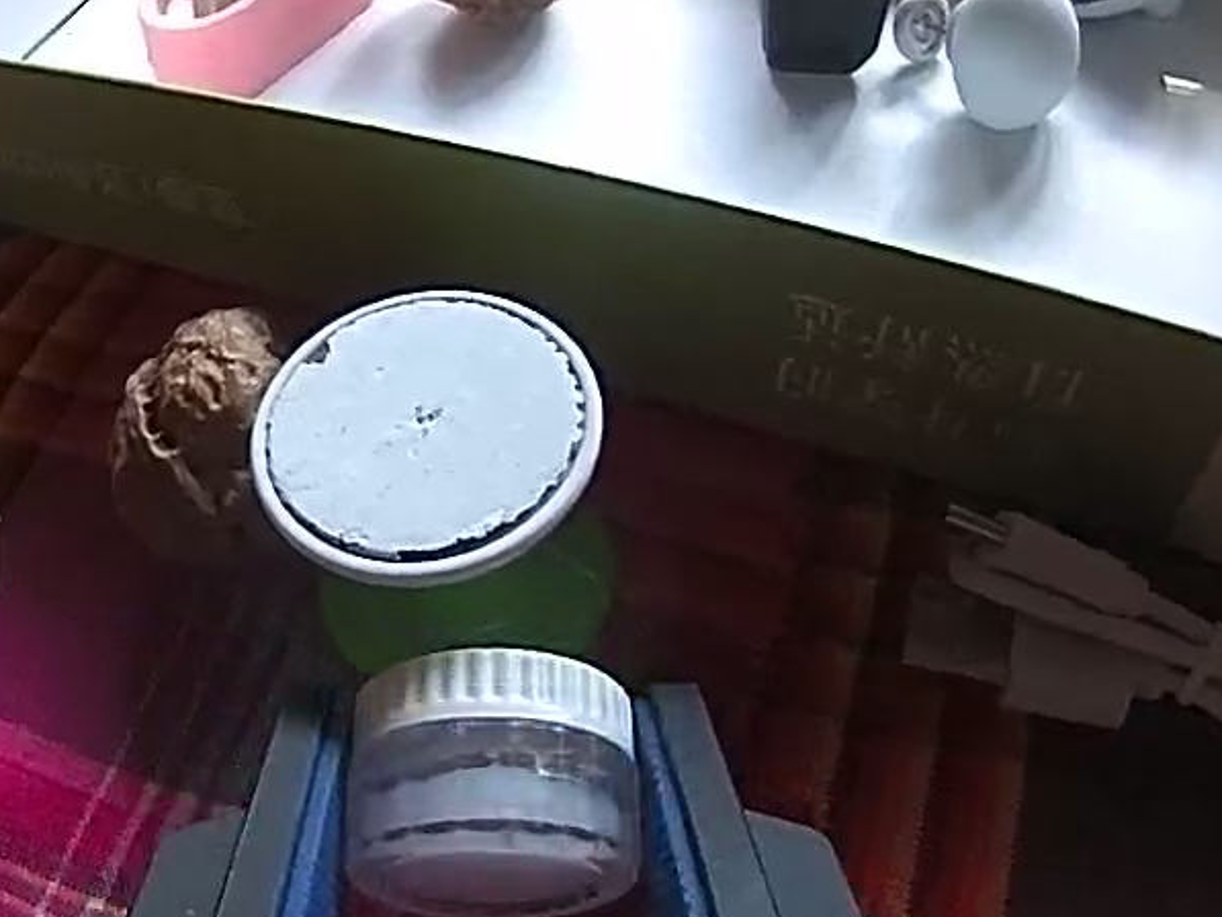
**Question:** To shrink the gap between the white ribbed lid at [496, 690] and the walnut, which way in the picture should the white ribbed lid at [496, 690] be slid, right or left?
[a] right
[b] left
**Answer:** b

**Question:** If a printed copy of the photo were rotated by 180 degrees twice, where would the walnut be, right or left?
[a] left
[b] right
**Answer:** a

